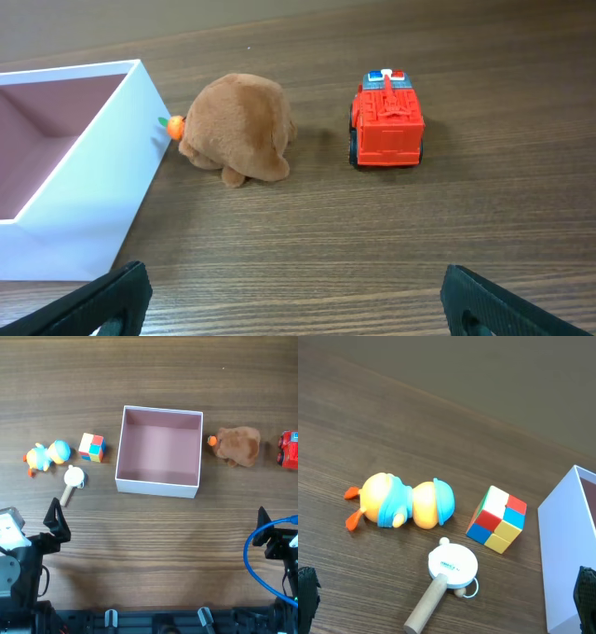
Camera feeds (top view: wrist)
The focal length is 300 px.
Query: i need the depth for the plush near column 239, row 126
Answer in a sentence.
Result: Measured from the camera, the plush near column 239, row 126 is 25.2 centimetres away.
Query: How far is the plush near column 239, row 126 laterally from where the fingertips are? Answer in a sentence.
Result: Centering the tool tip on the plush near column 239, row 126 calls for a sideways translation of 4.7 centimetres to the left.
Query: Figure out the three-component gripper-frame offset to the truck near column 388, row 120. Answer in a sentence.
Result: Along the gripper's own axes, the truck near column 388, row 120 is offset from the fingertips by 7.1 centimetres to the right, 0.7 centimetres up and 15.7 centimetres forward.
